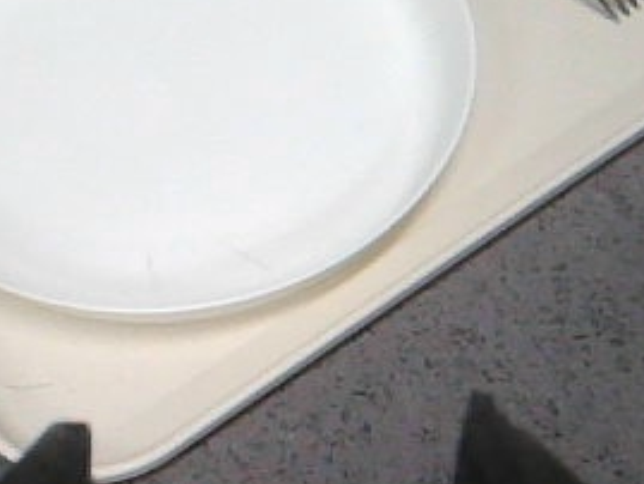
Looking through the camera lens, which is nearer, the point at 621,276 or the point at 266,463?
the point at 266,463

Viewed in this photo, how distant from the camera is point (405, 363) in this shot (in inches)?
12.30

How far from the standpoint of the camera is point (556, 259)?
33.0 centimetres

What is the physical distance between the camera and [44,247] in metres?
0.326

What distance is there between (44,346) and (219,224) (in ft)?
0.194

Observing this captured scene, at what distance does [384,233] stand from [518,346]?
0.047 metres

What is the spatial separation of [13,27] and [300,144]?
10.3cm

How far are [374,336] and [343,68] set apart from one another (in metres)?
0.092

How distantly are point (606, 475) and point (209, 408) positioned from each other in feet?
0.331

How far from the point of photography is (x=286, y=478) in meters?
0.294

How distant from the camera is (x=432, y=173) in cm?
32.9

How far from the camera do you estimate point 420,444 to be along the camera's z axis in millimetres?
300

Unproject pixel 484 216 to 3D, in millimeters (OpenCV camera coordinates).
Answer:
(46, -7, 336)

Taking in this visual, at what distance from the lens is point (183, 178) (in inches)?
13.41

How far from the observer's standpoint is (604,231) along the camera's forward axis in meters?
0.336

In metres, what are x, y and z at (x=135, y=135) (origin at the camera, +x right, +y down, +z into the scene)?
(-0.056, -0.032, 0.349)

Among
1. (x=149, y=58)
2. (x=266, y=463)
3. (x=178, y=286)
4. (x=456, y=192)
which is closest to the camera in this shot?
(x=266, y=463)

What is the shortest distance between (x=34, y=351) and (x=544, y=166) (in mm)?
155

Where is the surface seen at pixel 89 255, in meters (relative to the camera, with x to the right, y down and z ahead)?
(-0.065, 0.004, 0.326)

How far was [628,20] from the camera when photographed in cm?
37.8

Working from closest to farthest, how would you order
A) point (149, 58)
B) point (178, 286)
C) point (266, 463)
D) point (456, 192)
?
point (266, 463)
point (178, 286)
point (456, 192)
point (149, 58)

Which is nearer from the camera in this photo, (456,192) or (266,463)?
(266,463)

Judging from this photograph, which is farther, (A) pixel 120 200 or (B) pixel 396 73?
(B) pixel 396 73
